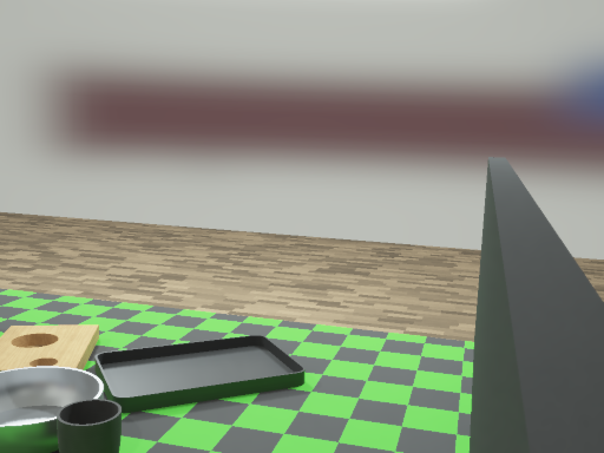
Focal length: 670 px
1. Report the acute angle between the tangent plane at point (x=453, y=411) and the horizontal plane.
~0°
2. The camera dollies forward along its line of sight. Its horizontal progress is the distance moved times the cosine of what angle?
~9°
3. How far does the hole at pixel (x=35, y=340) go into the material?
~0.014 m
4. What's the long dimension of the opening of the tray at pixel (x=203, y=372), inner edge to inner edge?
~0.189 m
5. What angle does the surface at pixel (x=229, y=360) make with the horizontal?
~0°
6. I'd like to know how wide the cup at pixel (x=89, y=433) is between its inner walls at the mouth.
~0.042 m
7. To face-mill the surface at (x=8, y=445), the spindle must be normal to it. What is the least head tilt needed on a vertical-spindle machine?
~70°
